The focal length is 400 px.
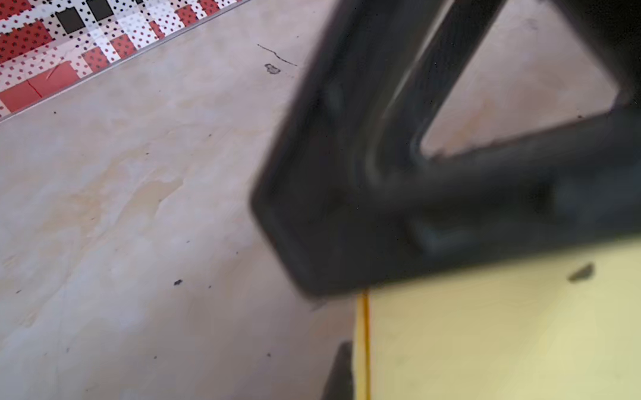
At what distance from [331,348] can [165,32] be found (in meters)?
0.428

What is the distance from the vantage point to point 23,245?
27.5 cm

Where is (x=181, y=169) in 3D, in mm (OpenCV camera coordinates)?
(-92, -22, 290)

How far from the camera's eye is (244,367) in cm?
19.4

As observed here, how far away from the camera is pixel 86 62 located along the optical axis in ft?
1.489

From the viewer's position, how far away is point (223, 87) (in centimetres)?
35.0

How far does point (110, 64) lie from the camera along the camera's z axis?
469 millimetres

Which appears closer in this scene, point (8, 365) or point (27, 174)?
point (8, 365)

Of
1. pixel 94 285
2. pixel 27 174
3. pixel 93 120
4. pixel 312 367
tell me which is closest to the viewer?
pixel 312 367

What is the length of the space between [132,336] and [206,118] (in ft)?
0.530

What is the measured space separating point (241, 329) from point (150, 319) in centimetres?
4.9

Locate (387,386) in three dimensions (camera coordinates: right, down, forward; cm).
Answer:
(1.3, 3.1, 7.7)

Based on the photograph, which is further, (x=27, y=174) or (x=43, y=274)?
(x=27, y=174)

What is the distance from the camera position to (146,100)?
1.182 ft

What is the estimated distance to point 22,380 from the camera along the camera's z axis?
0.217 meters

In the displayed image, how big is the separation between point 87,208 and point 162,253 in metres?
0.077

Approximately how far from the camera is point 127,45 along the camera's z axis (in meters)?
0.468

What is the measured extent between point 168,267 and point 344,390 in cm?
17.8

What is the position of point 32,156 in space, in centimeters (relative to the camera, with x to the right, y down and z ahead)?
(-21.6, -3.4, 33.7)

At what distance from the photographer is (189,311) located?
0.715 ft

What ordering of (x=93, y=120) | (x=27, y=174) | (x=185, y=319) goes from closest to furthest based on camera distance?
(x=185, y=319), (x=27, y=174), (x=93, y=120)

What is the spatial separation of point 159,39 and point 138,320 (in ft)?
1.185

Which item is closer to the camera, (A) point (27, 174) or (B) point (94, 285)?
(B) point (94, 285)
